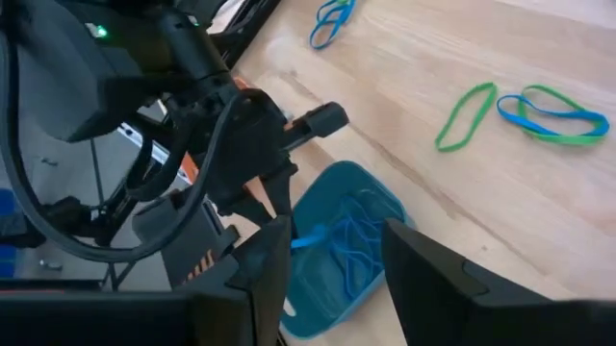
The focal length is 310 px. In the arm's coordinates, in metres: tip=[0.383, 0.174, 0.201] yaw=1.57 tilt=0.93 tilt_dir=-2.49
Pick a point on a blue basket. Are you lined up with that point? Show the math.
Blue basket: pixel (321, 304)
Where the gripper would land if lowered vertically: (477, 259)
Offset right in the image ≈ -0.152 m
Offset up in the image ≈ -0.039 m
Image right, in the arm's axes = (cos(yaw), sin(yaw)) = (cos(1.57), sin(1.57)) = (0.001, 1.000)
Image up, in the arm's axes = (-sin(yaw), cos(yaw)) = (-1.000, 0.001)
Move = offset right * image right + offset up * image up = -0.152 * (0.001, 1.000) + (-0.039) * (-1.000, 0.001) = (0.039, -0.152) m
Goal = tip + move = (0.383, 0.174) + (0.039, -0.152) = (0.422, 0.022) m
Distance to move = sqrt(0.039^2 + (-0.152)^2) = 0.157 m
Lined up (within 0.02 m)? 0.157 >= 0.02, so no
